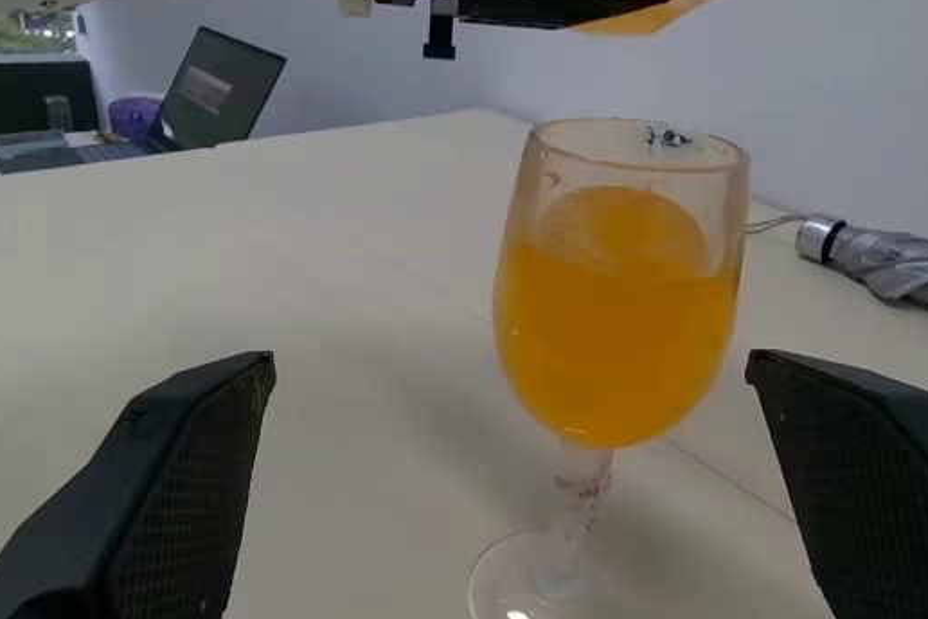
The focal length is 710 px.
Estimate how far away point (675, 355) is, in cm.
18.6
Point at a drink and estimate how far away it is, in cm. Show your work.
Position in the image: (612, 305)
Edges: (495, 294), (728, 341)
Size in pixels = sqrt((728 - 495)^2 + (341 - 294)^2) = 238 px
True size: about 6.6 cm
Distance from the camera = focal length * true size / size in pixels = 710 * 6.6 / 238 = 19.7 cm
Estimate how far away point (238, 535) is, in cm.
8.7
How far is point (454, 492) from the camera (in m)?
0.312
